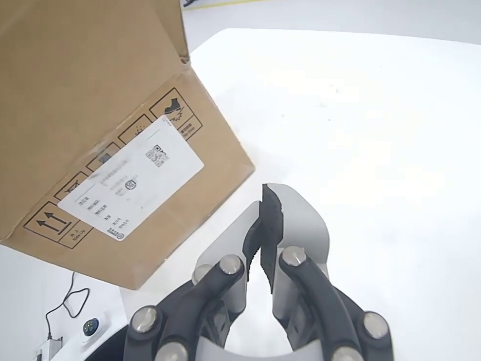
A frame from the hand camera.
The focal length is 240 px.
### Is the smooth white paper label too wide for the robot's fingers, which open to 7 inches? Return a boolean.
false

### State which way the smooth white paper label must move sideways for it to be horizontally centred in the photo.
right

